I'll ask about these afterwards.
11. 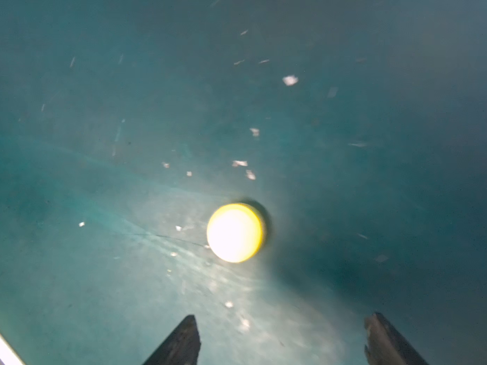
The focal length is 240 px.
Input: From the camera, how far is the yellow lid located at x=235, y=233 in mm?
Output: 141 millimeters.
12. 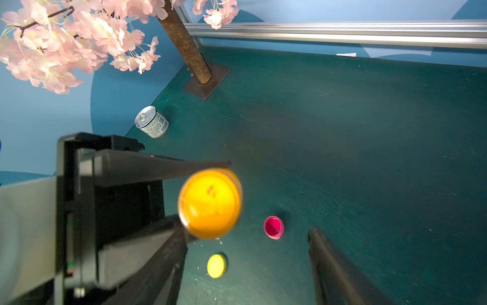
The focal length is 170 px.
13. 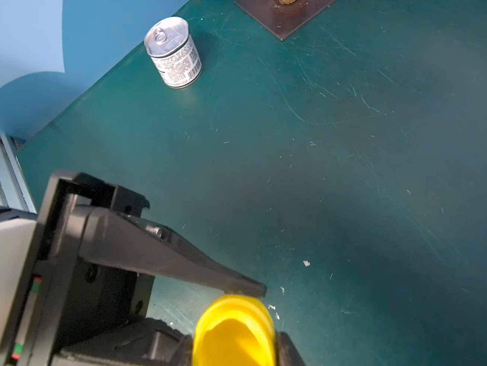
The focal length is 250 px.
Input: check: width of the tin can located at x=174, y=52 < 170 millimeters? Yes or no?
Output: Yes.
